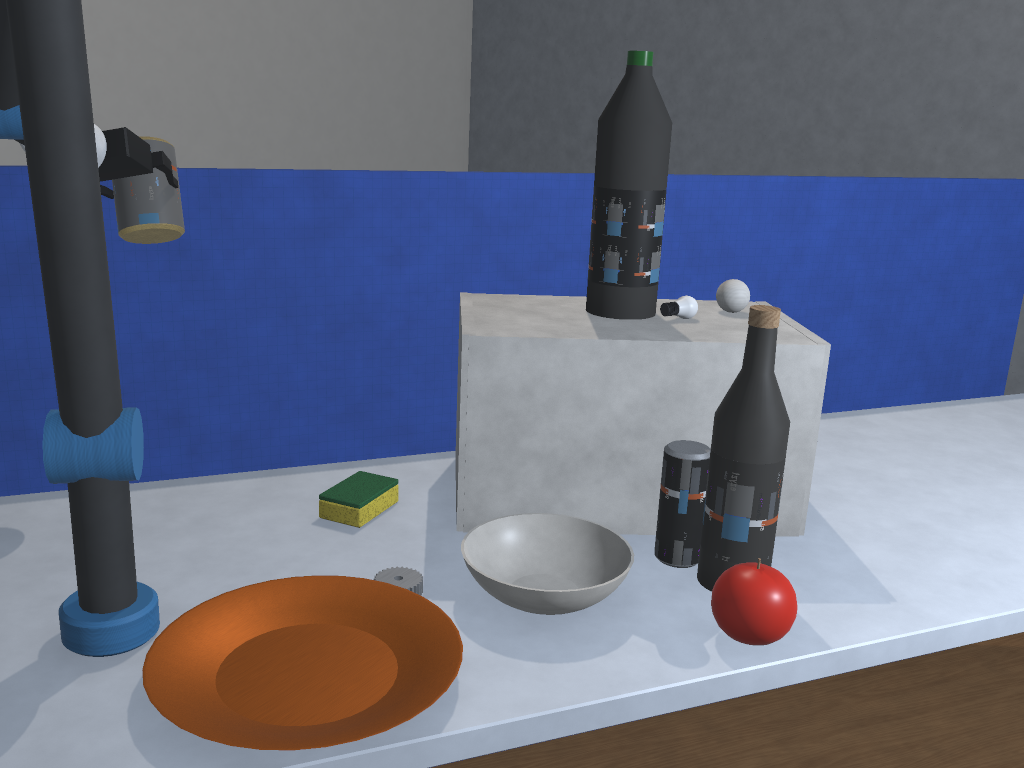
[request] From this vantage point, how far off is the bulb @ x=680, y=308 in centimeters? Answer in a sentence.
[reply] In this image, the depth of the bulb @ x=680, y=308 is roughly 117.1 cm.
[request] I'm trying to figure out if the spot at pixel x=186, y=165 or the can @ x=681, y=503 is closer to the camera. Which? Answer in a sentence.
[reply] Of the spot at pixel x=186, y=165 and the can @ x=681, y=503, the camera is closer to the can @ x=681, y=503.
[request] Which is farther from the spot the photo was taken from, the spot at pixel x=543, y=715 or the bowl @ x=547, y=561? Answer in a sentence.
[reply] Comparing the bowl @ x=547, y=561 and the spot at pixel x=543, y=715, the more distant object is the bowl @ x=547, y=561.
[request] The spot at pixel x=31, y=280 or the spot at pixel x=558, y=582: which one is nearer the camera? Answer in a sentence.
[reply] Of the spot at pixel x=31, y=280 and the spot at pixel x=558, y=582, the camera is closer to the spot at pixel x=558, y=582.
